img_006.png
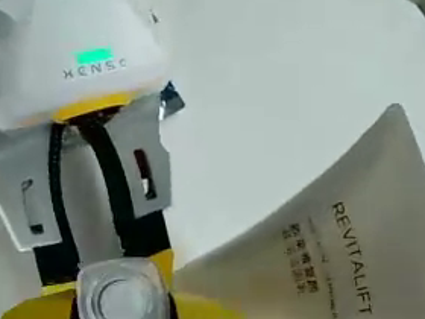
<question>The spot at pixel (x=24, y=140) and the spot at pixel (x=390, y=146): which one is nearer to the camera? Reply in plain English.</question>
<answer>Should be the spot at pixel (x=390, y=146).</answer>
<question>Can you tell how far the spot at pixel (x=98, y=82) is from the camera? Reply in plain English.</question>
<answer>Its depth is about 79 millimeters.</answer>
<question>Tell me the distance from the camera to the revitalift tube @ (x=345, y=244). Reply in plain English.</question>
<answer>Close to 81 millimeters.</answer>
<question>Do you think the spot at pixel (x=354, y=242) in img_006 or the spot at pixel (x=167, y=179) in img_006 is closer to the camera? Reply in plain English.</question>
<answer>The closer one is the spot at pixel (x=354, y=242) in img_006.</answer>
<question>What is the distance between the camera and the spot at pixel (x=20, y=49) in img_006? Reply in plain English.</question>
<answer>Somewhere near 68 millimeters.</answer>
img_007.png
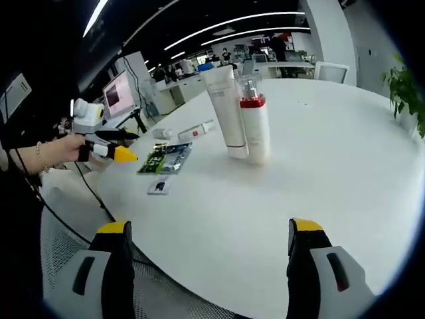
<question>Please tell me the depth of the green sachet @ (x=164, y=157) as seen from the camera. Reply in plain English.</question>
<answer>The camera is 395 millimeters from the green sachet @ (x=164, y=157).</answer>
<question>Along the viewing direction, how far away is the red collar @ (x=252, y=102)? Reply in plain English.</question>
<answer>Estimated at 192 millimeters.</answer>
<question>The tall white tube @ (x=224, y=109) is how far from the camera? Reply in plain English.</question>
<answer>That's 237 millimeters.</answer>
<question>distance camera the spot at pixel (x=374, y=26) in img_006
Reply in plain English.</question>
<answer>Maybe 530 millimeters.</answer>
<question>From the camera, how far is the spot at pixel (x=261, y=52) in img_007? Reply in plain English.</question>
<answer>The spot at pixel (x=261, y=52) in img_007 sits about 3341 millimeters away.</answer>
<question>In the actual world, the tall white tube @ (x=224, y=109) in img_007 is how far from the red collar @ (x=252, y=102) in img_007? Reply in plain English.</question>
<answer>Around 59 millimeters, point to point.</answer>
